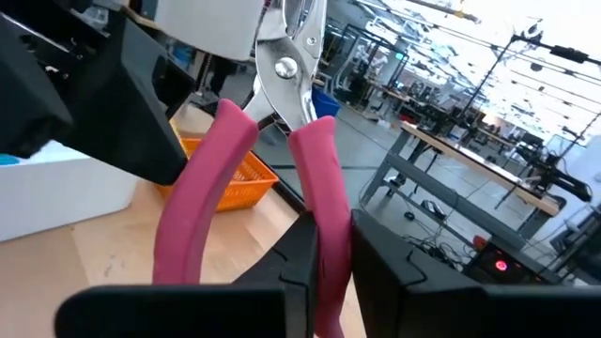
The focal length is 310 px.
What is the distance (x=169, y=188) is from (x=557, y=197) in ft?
9.758

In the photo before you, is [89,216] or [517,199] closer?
[89,216]

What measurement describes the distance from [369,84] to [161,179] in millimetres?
5531

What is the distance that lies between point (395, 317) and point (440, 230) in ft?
10.062

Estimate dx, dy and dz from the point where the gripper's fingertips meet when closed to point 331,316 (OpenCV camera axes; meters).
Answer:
(-0.001, 0.029, -0.012)

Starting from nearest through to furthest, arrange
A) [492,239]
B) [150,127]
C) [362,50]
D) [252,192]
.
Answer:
[150,127], [252,192], [492,239], [362,50]

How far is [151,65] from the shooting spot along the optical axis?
0.138 meters

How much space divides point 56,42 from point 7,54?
0.078 m

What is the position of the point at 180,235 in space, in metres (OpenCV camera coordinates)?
(-0.038, 0.020, 0.094)

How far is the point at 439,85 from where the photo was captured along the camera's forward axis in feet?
15.532

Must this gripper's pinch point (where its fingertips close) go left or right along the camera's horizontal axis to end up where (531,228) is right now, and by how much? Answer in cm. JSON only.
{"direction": "right", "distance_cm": 166.6}

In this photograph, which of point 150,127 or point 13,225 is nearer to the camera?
point 150,127

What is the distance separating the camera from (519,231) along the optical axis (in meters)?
2.238

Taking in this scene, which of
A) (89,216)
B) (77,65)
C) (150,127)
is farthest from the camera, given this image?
(89,216)

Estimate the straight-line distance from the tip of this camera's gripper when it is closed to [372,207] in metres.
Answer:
2.850

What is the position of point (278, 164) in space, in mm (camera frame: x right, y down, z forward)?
(-222, -46, 2820)

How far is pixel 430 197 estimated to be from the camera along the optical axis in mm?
2968

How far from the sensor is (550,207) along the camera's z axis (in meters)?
2.060

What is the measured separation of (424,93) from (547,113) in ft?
5.815

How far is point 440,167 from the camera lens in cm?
307.9

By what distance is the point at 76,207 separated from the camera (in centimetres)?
28.8

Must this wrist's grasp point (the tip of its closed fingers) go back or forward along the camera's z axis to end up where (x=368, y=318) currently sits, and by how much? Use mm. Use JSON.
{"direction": "back", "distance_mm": 28}

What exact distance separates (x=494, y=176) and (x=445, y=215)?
58.3 cm

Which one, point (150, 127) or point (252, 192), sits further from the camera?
point (252, 192)

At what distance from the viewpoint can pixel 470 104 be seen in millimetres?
3016

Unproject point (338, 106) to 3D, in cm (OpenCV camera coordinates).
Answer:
(41.1, -71.8, 345.5)

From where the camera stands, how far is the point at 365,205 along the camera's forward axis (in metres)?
2.863
